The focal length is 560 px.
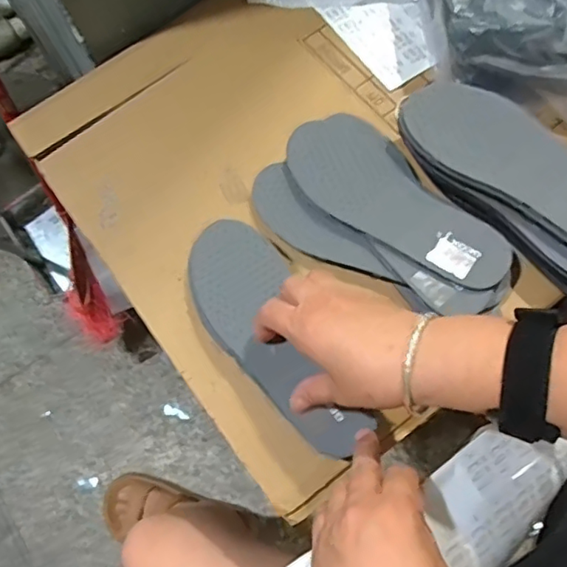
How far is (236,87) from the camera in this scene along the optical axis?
0.52 m

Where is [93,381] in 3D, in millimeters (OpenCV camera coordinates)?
(-351, 181, 1036)

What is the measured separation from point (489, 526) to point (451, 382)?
0.392 ft

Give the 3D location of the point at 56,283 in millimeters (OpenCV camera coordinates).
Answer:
(-446, 1, 1100)

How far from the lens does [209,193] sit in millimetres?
486

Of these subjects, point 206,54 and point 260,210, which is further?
point 206,54

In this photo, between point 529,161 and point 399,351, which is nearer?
point 399,351

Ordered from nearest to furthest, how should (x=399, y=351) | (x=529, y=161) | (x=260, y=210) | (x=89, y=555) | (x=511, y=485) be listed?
(x=399, y=351) < (x=511, y=485) < (x=529, y=161) < (x=260, y=210) < (x=89, y=555)

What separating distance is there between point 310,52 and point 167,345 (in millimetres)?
303

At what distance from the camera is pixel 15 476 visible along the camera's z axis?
0.97 m

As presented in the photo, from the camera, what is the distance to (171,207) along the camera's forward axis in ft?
1.60

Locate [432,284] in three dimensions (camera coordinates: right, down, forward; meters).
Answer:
(0.112, 0.001, 0.420)

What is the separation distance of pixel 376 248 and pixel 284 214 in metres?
0.08

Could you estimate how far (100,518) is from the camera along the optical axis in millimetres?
944

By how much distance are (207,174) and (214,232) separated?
0.257ft

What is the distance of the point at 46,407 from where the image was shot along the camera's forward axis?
3.329 ft

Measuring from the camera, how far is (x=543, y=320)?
0.947ft

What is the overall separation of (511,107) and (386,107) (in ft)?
0.36

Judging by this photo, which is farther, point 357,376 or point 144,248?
point 144,248

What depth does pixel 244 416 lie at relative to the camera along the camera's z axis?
420 millimetres

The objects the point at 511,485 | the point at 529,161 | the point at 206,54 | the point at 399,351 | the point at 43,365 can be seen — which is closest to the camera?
the point at 399,351

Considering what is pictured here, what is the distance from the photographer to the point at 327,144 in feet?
1.51

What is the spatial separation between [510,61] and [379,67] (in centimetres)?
12.0
